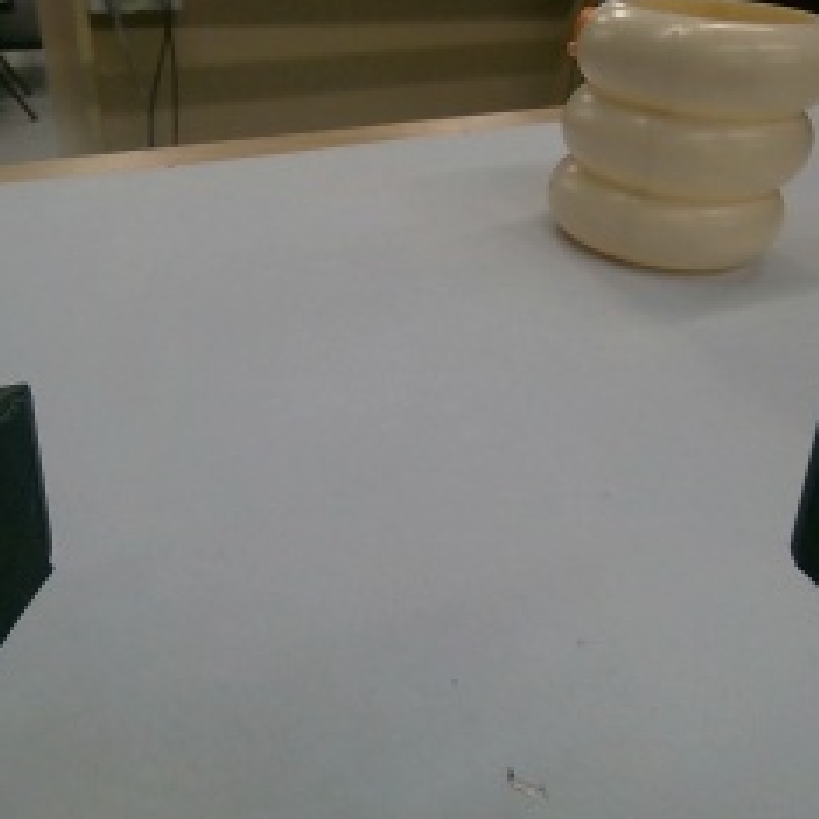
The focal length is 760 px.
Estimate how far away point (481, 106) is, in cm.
182.5
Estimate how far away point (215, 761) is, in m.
0.144
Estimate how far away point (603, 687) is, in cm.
16.1
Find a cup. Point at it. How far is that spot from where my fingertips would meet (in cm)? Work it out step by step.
Where the fingertips would meet: at (406, 412), depth ≈ 11.2 cm
Cup: at (694, 127), depth ≈ 29.7 cm
Forward = object depth − fingertip depth = 29.7 − 11.2 = 18.5 cm
Right of the fingertips ≈ 13.0 cm
Down from the fingertips ≈ -10.9 cm
Straight-line distance = √(forward² + right² + down²) = √(18.5² + 13.0² + (-10.9)²) = 25.1 cm
